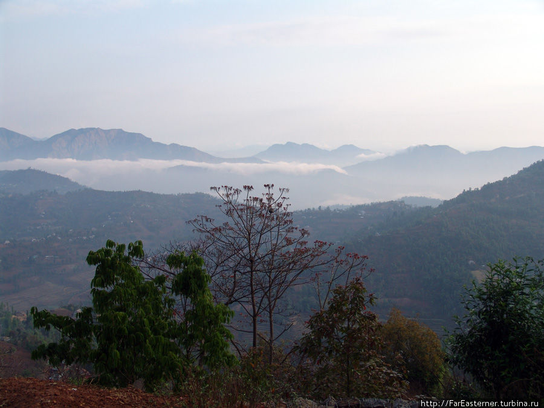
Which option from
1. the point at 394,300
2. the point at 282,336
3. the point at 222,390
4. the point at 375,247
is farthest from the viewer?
the point at 375,247

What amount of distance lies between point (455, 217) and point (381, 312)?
27.9 m

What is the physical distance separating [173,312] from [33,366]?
28272mm

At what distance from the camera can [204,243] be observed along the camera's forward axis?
8414mm

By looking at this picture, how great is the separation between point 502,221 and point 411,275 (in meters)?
18.6

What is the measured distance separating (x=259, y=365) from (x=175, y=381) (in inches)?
48.6

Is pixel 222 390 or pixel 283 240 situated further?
pixel 283 240

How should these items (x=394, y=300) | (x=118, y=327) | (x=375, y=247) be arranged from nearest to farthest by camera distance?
(x=118, y=327) → (x=394, y=300) → (x=375, y=247)

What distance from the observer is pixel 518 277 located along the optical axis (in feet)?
16.5

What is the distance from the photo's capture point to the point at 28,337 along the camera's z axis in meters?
33.8

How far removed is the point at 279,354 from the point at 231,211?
3872 mm

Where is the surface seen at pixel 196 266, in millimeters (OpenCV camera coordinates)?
(-1135, 939, 5559)

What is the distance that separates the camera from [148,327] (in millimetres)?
5051

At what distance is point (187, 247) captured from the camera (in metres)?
10.5

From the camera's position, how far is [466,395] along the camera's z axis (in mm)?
4879

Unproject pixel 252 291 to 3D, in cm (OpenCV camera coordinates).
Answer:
(-38, 172, 730)

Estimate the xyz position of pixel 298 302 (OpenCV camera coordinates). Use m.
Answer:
(3.71, 13.89, 51.94)

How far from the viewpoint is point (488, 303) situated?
510cm

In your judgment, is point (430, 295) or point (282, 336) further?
point (430, 295)

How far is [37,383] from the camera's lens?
172 inches

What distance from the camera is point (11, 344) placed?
3044cm

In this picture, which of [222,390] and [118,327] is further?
[118,327]

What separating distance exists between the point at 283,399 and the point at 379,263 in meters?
60.2
